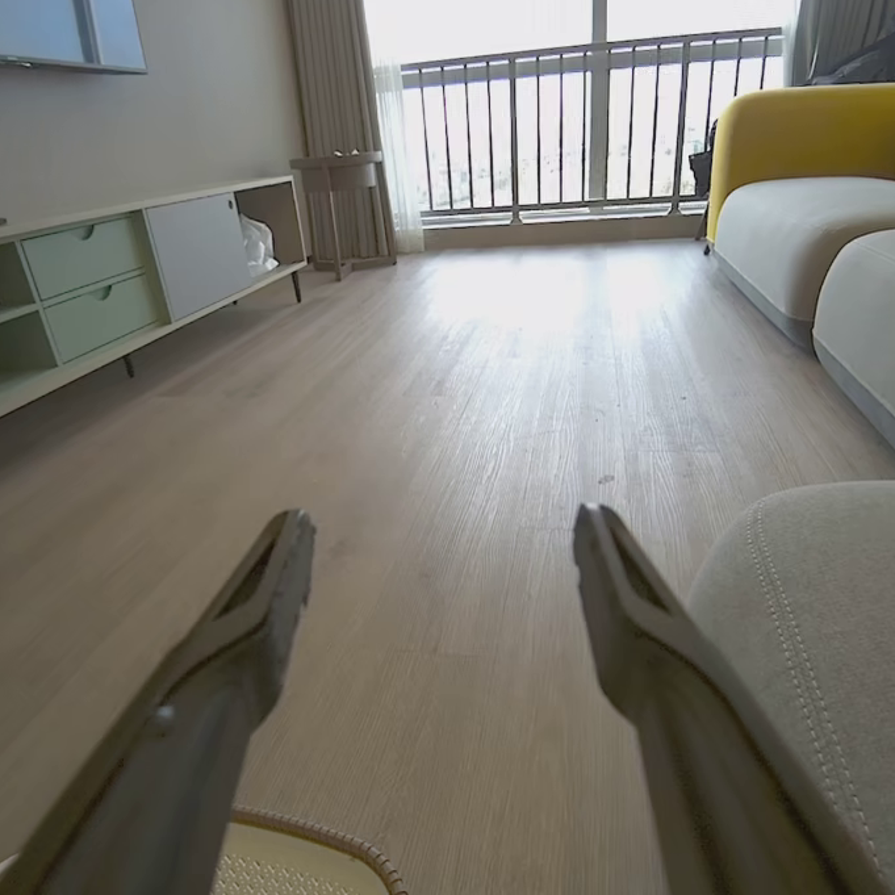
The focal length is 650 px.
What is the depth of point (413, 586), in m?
0.942
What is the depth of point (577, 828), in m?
0.602
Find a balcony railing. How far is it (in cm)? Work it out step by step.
Position in the image: (559, 128)
Edge pixels: (590, 45), (605, 208)
Size in the image = sqrt((605 - 590)**2 + (208 - 45)**2) = 164 px
Physical size ~ 75.1 cm
Depth = focal length * physical size / size in the image = 650 * 75.1 / 164 = 297.7 cm
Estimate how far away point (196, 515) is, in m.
1.192
